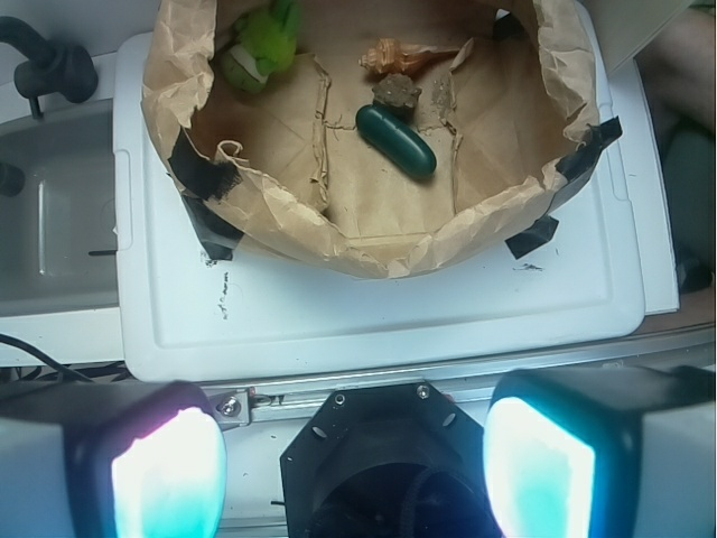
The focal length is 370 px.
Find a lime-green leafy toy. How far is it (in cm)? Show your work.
Position in the image: (267, 30)
Opposite edges: (235, 32), (294, 55)
Size in pixels = √((294 − 235)² + (55 − 32)²) = 63 px
True size ≈ 4.5 cm
Depth = focal length × true size / size in pixels = 370 × 4.5 / 63 = 26.4 cm
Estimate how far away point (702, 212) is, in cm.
27.3
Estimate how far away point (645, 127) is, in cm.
28.1
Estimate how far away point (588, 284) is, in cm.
27.4
